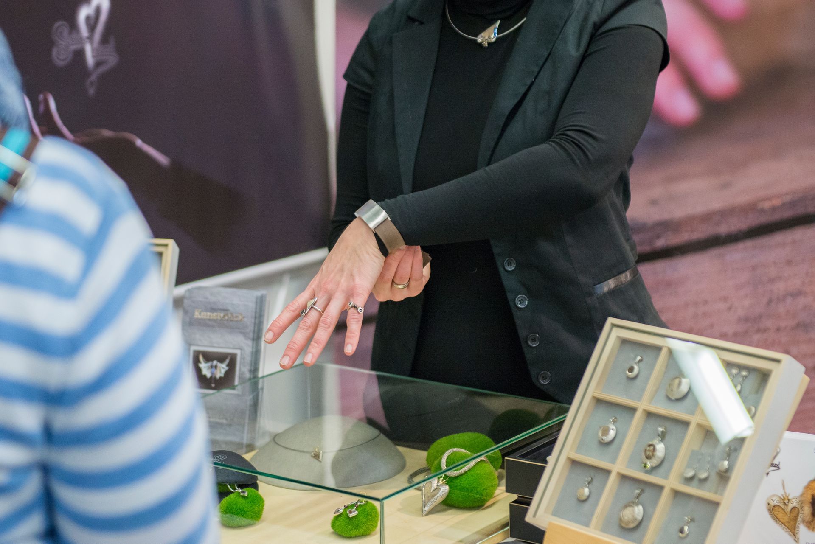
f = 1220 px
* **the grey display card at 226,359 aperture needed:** 10 cm
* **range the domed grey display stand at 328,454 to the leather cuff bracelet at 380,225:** 26 cm
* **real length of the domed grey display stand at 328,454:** 15 cm
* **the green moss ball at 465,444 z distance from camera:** 122 cm
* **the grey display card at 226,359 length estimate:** 22 cm
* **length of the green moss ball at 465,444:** 7 cm
